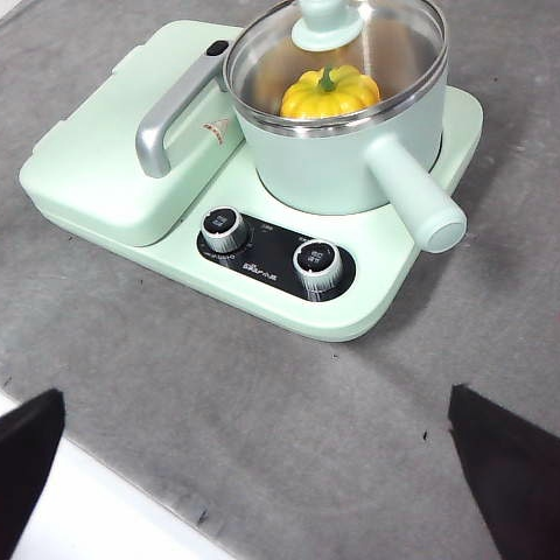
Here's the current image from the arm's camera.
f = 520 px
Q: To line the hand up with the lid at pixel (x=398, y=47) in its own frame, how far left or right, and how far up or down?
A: right: 107 mm; up: 90 mm
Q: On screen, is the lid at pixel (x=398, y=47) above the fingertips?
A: yes
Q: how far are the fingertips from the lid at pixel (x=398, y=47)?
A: about 359 mm
